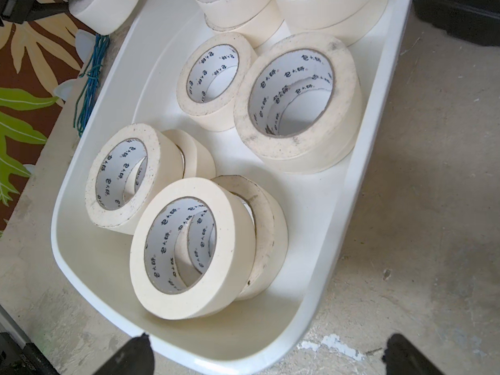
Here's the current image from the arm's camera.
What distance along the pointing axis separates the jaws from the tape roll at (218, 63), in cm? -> 35.4 cm
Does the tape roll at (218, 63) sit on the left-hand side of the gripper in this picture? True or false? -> true
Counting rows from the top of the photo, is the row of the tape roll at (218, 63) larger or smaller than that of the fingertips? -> smaller
